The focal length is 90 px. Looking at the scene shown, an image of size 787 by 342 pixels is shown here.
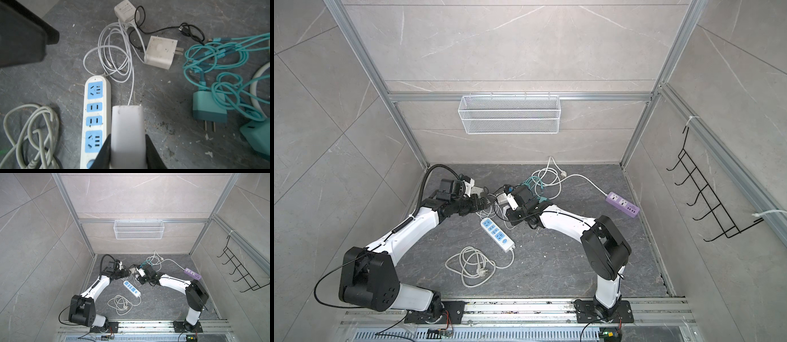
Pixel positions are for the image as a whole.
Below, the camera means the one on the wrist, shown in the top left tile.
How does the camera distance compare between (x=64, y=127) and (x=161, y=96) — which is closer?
(x=161, y=96)

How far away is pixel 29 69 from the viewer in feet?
0.95

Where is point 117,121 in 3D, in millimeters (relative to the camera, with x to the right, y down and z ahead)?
(-9, 28, 76)

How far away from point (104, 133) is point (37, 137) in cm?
18.7

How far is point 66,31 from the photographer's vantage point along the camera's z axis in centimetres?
30.4

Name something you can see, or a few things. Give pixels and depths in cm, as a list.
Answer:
- tabletop (168, 95): 19.7 cm
- blue-socket power strip (96, 114): 18.6 cm

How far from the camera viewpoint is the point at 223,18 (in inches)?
8.62

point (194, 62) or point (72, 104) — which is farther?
point (72, 104)

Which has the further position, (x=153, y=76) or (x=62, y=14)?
(x=62, y=14)

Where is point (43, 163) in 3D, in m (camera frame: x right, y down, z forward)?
(-0.163, 0.141, 0.179)

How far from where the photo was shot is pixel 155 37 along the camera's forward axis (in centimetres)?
20.3

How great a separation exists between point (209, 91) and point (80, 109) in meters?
0.28

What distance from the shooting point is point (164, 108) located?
192 millimetres

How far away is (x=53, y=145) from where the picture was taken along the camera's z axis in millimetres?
207

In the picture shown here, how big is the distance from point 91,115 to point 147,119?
0.362ft

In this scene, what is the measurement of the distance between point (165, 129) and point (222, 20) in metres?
0.27

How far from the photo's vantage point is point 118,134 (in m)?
0.07

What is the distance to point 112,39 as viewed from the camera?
0.26 meters
